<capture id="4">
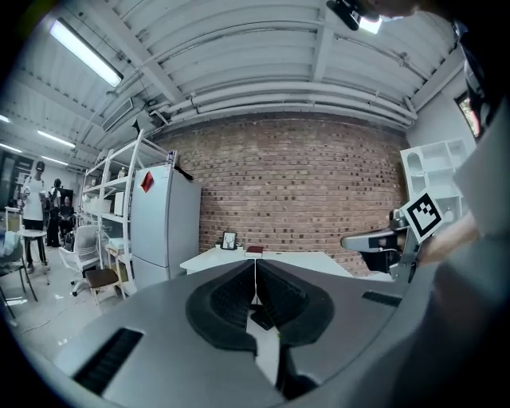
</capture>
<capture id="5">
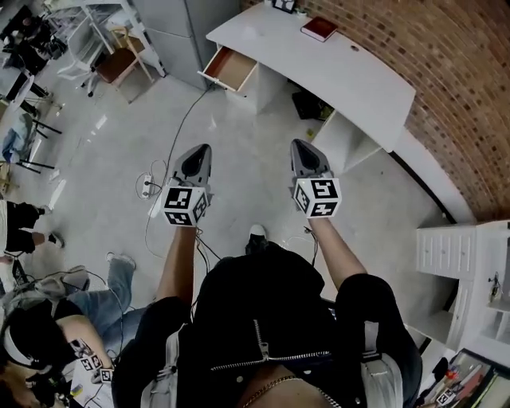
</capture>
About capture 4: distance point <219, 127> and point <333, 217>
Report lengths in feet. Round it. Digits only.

6

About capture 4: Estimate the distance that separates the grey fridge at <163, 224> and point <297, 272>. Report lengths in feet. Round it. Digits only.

3

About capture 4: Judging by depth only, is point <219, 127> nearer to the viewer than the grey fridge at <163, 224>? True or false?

False.

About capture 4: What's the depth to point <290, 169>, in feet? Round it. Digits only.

4

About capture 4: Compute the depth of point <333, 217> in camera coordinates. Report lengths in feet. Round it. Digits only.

4

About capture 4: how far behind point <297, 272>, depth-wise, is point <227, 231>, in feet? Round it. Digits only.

4

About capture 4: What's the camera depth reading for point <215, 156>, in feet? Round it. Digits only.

5

